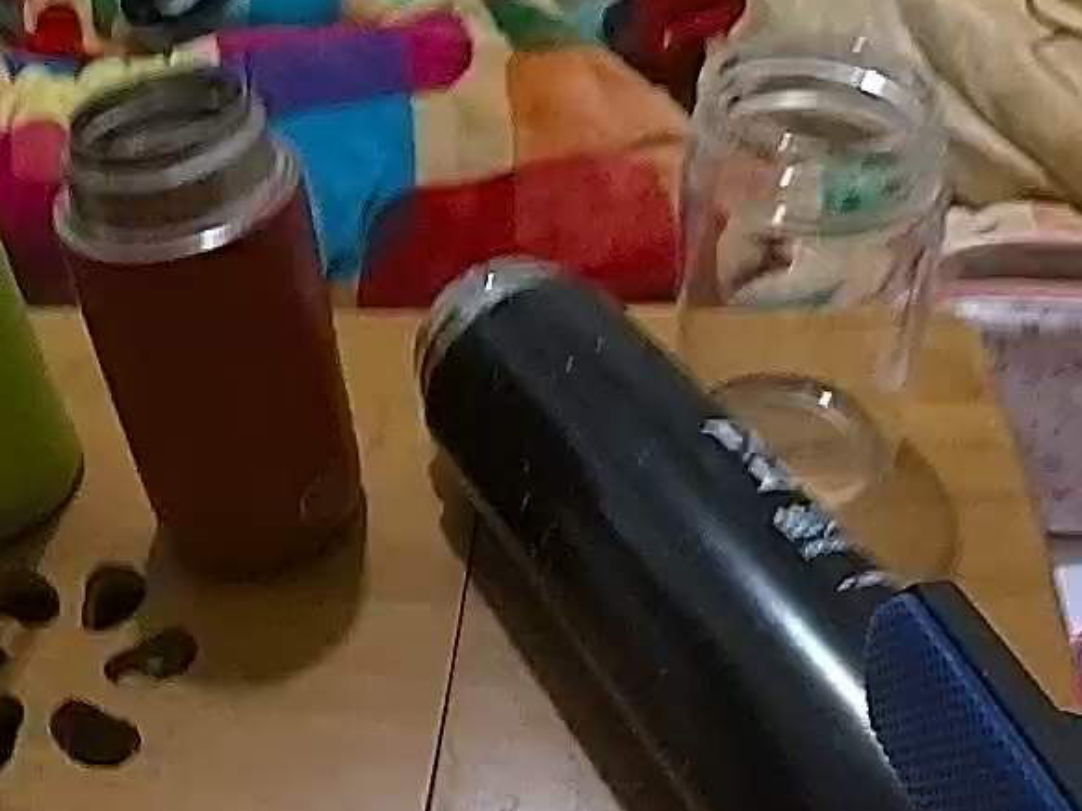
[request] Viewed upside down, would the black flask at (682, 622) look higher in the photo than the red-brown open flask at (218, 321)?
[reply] Yes.
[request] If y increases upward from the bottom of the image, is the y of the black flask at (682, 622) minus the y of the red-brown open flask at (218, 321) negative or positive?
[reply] Negative.
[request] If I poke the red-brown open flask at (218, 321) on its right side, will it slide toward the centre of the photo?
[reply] No.
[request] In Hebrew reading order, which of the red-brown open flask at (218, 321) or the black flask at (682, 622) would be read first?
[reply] The black flask.
